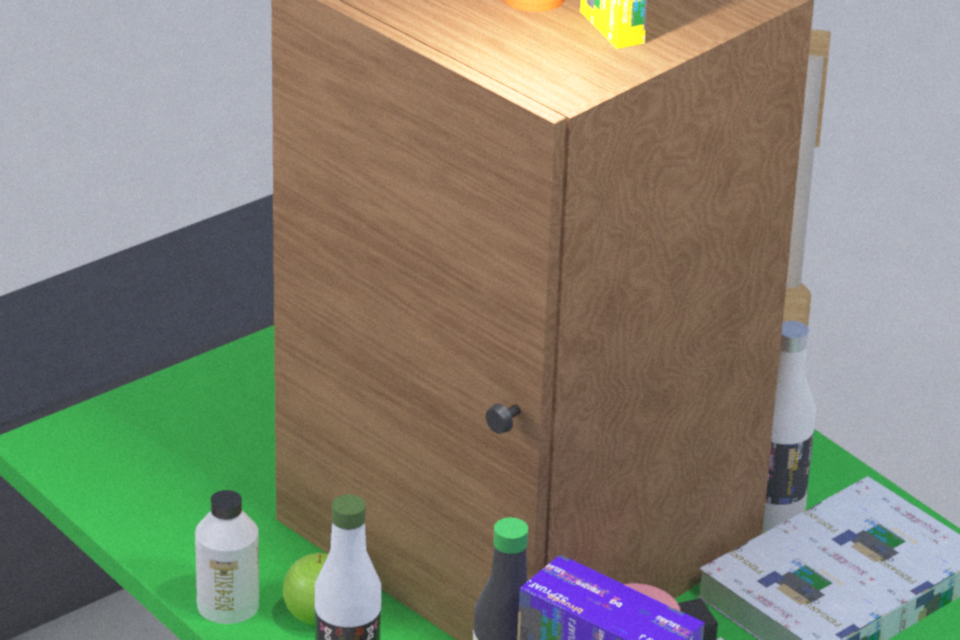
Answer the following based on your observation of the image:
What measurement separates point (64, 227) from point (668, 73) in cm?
275.2

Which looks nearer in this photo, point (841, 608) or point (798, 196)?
point (841, 608)

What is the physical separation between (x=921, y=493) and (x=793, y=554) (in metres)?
1.714

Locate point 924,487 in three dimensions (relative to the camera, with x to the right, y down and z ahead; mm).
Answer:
(671, 253, 4802)

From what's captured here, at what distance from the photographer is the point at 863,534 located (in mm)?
3143

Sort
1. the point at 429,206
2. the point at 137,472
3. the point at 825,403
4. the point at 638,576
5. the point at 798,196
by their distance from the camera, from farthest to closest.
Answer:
the point at 825,403, the point at 798,196, the point at 137,472, the point at 638,576, the point at 429,206

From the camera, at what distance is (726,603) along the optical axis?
308.2 centimetres

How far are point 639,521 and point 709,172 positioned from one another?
1.194 feet

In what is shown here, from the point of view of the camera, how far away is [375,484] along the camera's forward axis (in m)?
3.040

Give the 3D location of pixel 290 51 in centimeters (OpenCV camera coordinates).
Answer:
(-17.1, -24.2, 287.3)

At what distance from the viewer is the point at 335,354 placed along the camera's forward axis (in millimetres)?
3005

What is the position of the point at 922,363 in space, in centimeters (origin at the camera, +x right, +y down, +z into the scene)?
(70.6, 6.9, 507.8)

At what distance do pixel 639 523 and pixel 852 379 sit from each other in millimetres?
2082

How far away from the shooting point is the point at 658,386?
2.925 m

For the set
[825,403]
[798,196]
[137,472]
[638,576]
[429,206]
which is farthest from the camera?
[825,403]

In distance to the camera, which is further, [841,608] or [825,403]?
[825,403]

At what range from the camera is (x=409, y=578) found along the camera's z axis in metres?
3.060

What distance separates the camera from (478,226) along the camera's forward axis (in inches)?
109.21

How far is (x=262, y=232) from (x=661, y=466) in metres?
1.763

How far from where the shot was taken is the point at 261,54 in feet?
19.208

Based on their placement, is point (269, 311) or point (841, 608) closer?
point (841, 608)

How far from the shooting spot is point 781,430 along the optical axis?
3.122m

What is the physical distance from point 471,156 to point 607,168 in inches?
4.68
